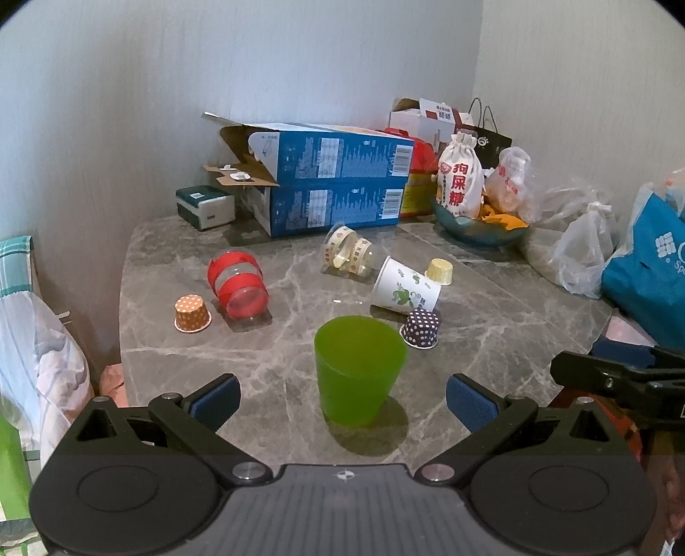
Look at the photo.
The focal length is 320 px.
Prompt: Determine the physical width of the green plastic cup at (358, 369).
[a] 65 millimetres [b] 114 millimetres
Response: a

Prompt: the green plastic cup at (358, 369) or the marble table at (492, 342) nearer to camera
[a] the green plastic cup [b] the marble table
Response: a

